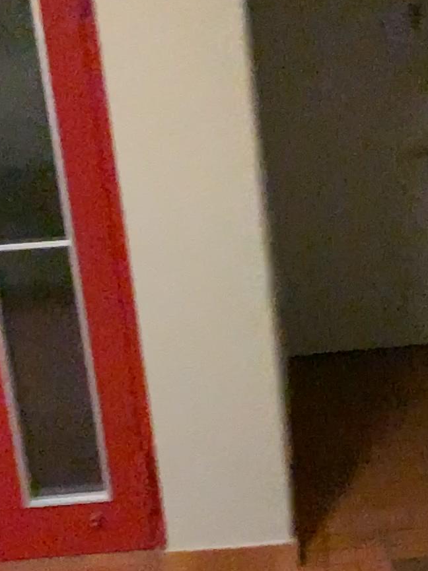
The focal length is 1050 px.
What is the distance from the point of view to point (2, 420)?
11.4 feet

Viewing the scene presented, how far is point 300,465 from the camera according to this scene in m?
4.06

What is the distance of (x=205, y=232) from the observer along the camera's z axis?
10.1ft

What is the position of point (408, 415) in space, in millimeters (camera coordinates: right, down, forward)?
(844, 565, 4496)

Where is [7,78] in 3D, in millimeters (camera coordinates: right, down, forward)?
(-616, -615, 3236)

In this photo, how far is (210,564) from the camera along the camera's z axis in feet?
11.1

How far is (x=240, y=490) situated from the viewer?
3.26m

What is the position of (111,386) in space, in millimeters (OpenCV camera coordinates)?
(-329, 326, 3397)

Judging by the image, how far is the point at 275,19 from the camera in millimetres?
4975

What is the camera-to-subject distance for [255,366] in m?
3.15

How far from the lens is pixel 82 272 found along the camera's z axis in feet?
10.9

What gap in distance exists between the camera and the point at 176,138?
3019 millimetres
